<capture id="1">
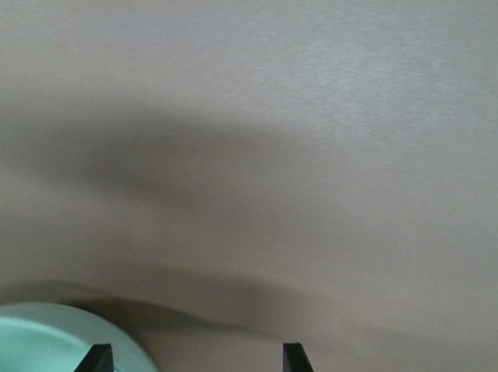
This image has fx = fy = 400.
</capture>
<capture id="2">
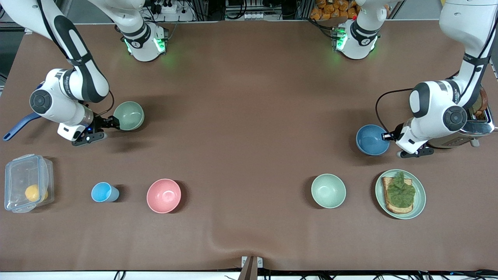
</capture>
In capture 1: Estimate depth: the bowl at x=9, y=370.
Roughly 201 millimeters.

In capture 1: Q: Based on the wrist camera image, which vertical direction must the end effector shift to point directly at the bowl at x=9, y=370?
Down.

